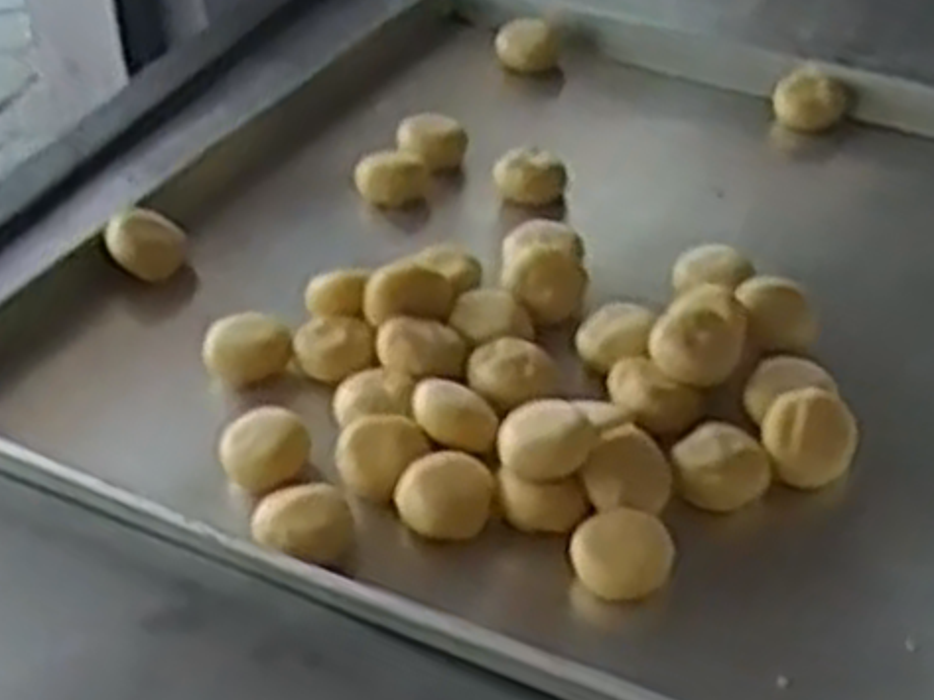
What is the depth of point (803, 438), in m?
0.66
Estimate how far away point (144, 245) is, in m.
0.79
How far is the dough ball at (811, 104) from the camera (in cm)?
92.1
